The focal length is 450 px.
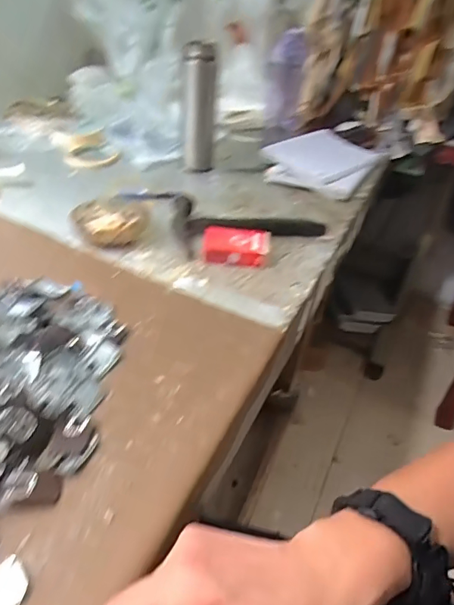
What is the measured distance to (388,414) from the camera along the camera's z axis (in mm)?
1361

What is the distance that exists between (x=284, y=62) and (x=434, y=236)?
85.2cm

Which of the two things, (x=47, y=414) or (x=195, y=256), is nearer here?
(x=47, y=414)

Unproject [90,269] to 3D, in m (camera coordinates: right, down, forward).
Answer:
(-0.173, -0.042, 0.570)

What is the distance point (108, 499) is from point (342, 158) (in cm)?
89.3

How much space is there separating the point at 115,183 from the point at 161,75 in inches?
19.18

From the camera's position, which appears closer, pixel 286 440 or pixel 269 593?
pixel 269 593

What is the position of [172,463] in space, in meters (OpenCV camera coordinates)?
(-0.046, 0.135, 0.376)

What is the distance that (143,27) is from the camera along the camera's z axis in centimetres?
103.8

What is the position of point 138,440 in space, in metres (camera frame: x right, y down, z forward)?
(-0.077, 0.120, 0.391)

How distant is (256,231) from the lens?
635 millimetres

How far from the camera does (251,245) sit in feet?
2.041

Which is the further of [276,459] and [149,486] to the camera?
[276,459]

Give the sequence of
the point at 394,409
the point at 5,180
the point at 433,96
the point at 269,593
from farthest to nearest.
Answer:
1. the point at 394,409
2. the point at 433,96
3. the point at 5,180
4. the point at 269,593

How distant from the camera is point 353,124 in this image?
105.3 cm

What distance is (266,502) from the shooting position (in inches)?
43.46

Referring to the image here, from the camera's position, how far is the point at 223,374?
1.493 ft

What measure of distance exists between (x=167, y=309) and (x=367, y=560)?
334 millimetres

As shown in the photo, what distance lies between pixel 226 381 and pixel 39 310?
8.77 inches

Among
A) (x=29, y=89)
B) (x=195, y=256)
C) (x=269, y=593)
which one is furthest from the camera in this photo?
(x=29, y=89)

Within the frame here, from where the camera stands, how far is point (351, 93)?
101.9 centimetres

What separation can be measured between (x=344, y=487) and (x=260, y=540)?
3.280 feet

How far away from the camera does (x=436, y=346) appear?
159.3 centimetres
